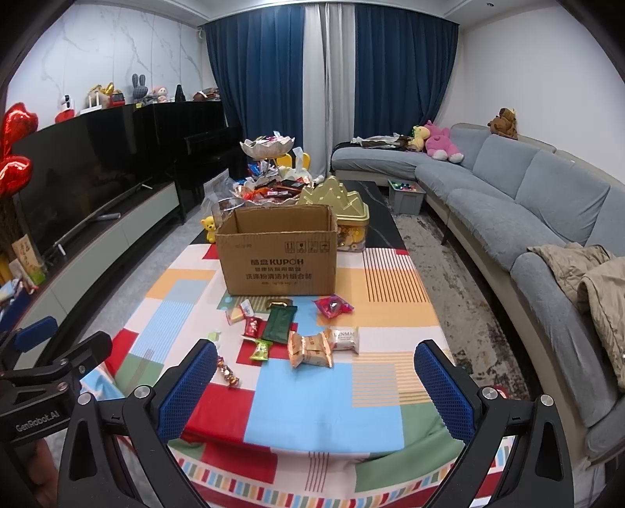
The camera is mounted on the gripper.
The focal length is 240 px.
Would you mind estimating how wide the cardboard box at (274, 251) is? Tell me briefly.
Close to 22.6 cm.

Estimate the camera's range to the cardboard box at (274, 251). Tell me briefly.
43.8 cm or so.

